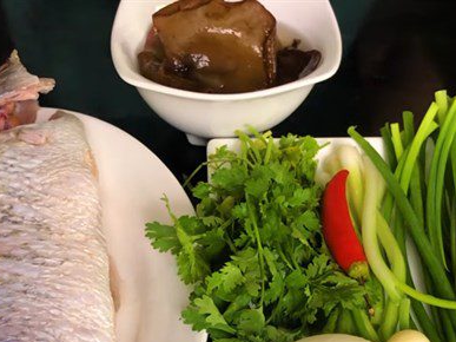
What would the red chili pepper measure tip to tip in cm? 6
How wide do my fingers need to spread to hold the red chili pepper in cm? 2
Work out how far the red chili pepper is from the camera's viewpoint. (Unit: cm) 50
